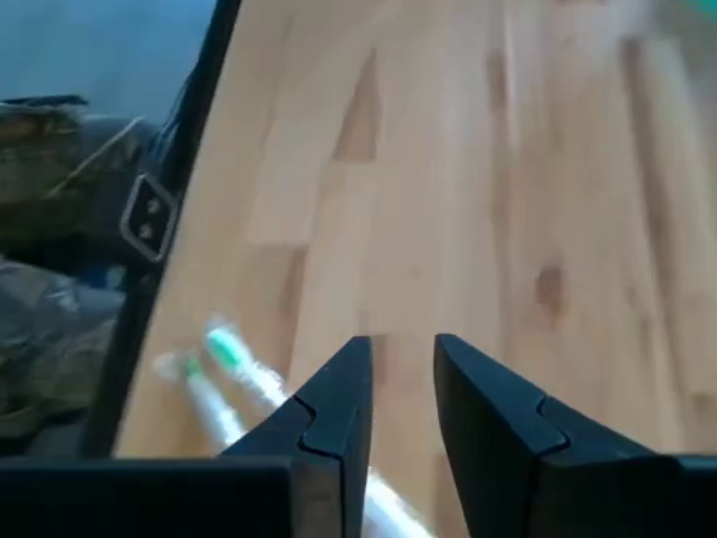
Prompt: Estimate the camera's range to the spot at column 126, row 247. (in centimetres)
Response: Somewhere near 28.8 cm.

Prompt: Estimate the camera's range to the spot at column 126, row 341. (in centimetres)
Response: Somewhere near 30.1 cm.

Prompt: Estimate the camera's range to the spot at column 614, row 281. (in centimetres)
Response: Somewhere near 30.0 cm.

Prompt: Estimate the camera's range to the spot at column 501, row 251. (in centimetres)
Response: Somewhere near 31.2 cm.

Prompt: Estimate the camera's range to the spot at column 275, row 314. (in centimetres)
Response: Somewhere near 30.4 cm.

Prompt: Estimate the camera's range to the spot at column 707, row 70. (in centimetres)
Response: Somewhere near 36.1 cm.

